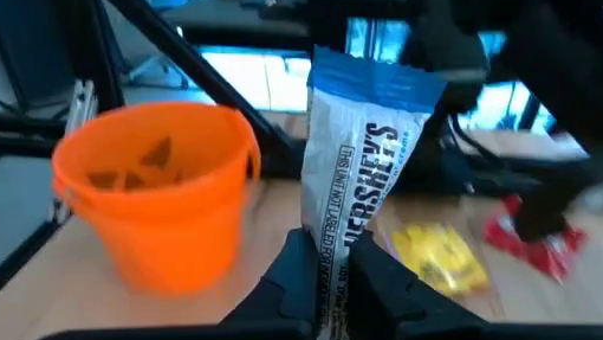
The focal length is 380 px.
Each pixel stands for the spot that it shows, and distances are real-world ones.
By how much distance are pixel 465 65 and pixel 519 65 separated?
111mm

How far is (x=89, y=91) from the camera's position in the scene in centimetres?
40.7

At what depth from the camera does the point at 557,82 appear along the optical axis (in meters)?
0.22

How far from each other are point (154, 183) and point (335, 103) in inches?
12.38

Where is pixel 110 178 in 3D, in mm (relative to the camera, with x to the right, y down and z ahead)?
(-164, 7, 328)

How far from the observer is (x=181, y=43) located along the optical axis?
39.4 cm

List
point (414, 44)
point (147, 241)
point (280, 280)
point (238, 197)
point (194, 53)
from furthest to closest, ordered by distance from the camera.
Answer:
point (194, 53)
point (414, 44)
point (238, 197)
point (147, 241)
point (280, 280)

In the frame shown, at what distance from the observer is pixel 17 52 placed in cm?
207.5

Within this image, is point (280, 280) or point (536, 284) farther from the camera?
point (536, 284)

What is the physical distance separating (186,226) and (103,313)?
0.370 ft

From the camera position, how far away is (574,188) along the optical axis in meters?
0.15

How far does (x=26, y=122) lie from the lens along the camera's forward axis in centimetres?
50.3

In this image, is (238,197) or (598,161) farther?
(238,197)

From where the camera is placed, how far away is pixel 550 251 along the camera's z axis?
0.35 meters

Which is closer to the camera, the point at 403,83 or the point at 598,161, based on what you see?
the point at 403,83

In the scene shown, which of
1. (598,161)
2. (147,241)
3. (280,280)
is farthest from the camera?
(147,241)

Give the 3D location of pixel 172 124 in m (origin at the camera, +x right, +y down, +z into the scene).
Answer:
(-0.119, -0.041, 0.354)

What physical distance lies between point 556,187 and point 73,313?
334mm

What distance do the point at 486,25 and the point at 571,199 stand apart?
0.505 feet

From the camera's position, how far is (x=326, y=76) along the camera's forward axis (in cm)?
8.8

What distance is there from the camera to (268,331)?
0.04m

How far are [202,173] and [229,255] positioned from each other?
0.09m

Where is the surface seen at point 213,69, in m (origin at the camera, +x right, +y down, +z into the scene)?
(-0.094, -0.107, 0.412)
